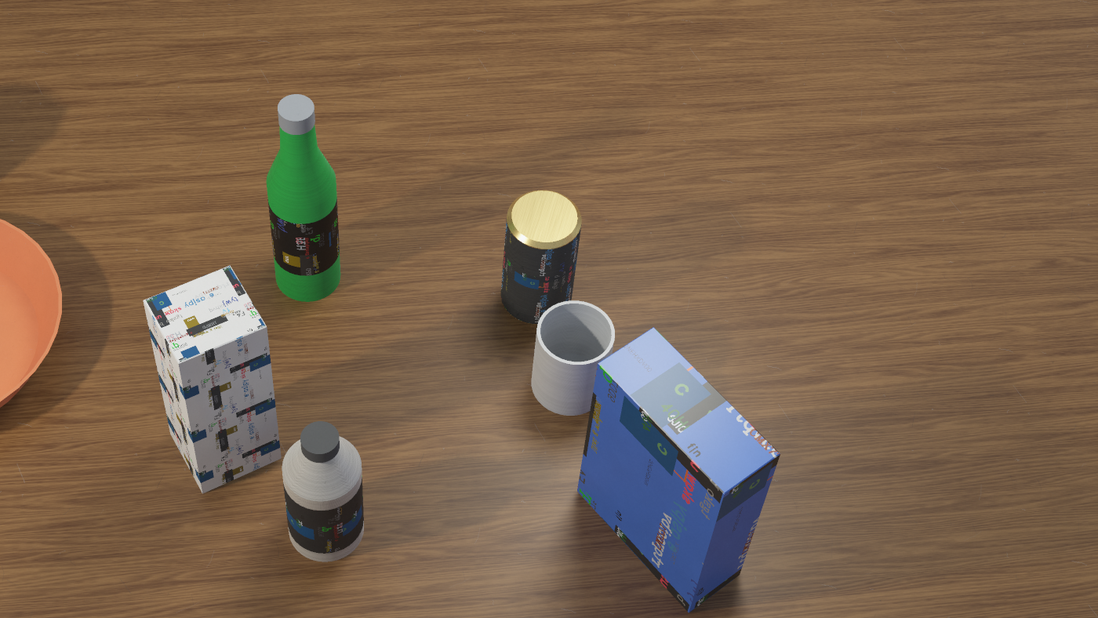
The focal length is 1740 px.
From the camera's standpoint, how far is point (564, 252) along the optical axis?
1.524m

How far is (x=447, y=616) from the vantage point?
142.9 cm

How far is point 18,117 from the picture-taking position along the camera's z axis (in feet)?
5.614

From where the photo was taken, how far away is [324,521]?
4.579 feet

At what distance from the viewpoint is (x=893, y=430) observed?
5.136 ft

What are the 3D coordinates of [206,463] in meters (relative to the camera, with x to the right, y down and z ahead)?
(-0.284, 0.128, 1.447)

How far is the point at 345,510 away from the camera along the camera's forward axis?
4.576 ft

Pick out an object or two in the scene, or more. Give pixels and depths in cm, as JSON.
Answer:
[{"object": "can", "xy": [539, 253], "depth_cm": 151.6}, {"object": "mug", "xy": [572, 343], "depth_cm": 157.3}]

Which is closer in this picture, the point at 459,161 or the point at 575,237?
the point at 575,237

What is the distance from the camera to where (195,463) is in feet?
4.741

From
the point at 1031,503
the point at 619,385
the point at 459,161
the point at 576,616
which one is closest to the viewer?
the point at 619,385

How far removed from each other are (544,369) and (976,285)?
0.449 metres

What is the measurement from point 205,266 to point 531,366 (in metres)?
0.319

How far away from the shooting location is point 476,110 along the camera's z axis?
1.758 meters

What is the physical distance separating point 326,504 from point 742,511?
326 mm

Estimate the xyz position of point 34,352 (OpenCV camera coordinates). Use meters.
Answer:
(-0.457, 0.039, 1.548)

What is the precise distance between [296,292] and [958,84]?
0.733 m

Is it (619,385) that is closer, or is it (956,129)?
(619,385)
